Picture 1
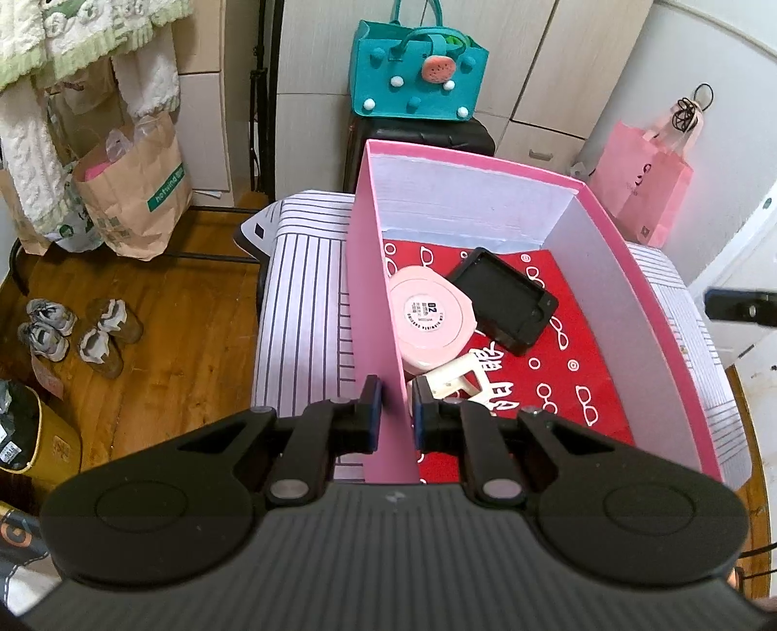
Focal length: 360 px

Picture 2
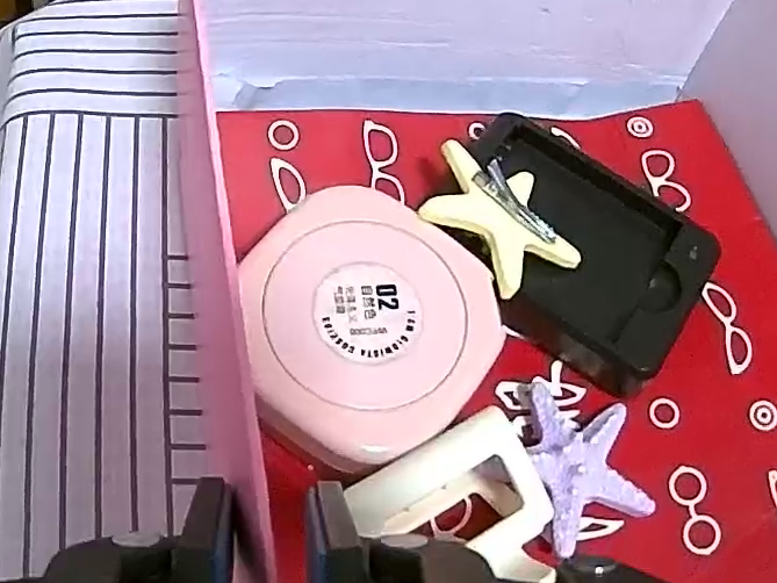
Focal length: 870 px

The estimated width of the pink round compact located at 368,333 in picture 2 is 72 mm.
